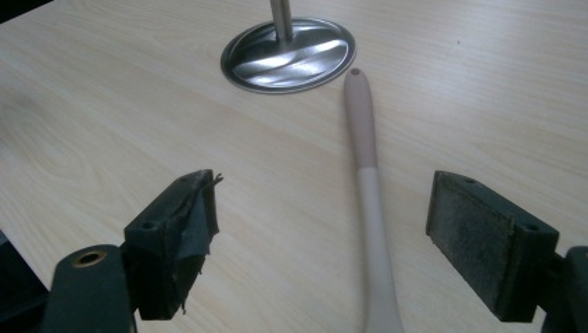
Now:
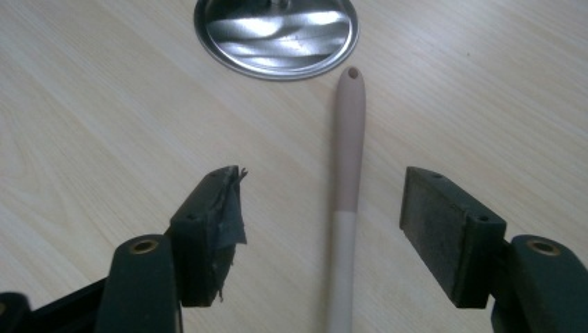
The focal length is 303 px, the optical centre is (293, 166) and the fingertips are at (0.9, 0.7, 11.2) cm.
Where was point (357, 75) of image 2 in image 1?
[358, 72]
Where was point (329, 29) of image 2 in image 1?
[332, 51]
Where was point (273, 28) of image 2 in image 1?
[285, 60]
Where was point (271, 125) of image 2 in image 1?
[291, 124]
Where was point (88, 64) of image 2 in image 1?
[143, 110]
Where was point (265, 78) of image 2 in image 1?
[283, 92]
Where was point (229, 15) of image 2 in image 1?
[248, 58]
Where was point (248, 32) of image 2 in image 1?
[265, 65]
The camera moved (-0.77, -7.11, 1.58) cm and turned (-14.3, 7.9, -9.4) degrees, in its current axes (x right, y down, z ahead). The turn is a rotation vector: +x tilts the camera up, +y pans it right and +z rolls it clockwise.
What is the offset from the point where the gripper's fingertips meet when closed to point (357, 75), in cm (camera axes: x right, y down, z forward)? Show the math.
In image 1: (358, 72)
Lens distortion: small
Without the rotation = (358, 72) rotated by (14.3, -7.9, 9.4) degrees = (342, -6)
Shift in y = -6 - 75 = -81 px
Pixels from centre = -6 - 166 = -172 px
Depth = (focal length * move down - pixels from centre * move ahead) / shift = (303 * (-7.11) - (-172) * 1.58) / (-81) = (-2154.33 - (-271.76)) / (-81) = -1882.57 / (-81) = 23.2 cm
Right of the camera = (x - centre x) * depth / focal length = (357 - 293) * 23.2 / 303 = 4.9 cm
Down from the camera = (y - centre y) * depth / focal length = (75 - 166) * 23.2 / 303 = -7.0 cm
From the fingertips = (right, down, depth) - fingertips = (4.9, -7.0, 23.2) - (0.9, 0.7, 11.2) = (4.0, -7.7, 12.0) cm
Between the fingers? no
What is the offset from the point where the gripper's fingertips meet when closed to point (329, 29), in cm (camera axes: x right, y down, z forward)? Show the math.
In image 1: (332, 51)
Lens distortion: small
Without the rotation = (332, 51) rotated by (14.3, -7.9, 9.4) degrees = (320, -38)
Shift in y = -38 - 29 = -67 px
Pixels from centre = -38 - 166 = -204 px
Depth = (focal length * move down - pixels from centre * move ahead) / shift = (303 * (-7.11) - (-204) * 1.58) / (-67) = (-2154.33 - (-322.32)) / (-67) = -1832.01 / (-67) = 27.3 cm
Right of the camera = (x - centre x) * depth / focal length = (329 - 293) * 27.3 / 303 = 3.2 cm
Down from the camera = (y - centre y) * depth / focal length = (29 - 166) * 27.3 / 303 = -12.3 cm
From the fingertips = (right, down, depth) - fingertips = (3.2, -12.3, 27.3) - (0.9, 0.7, 11.2) = (2.3, -13.0, 16.1) cm
Between the fingers? no
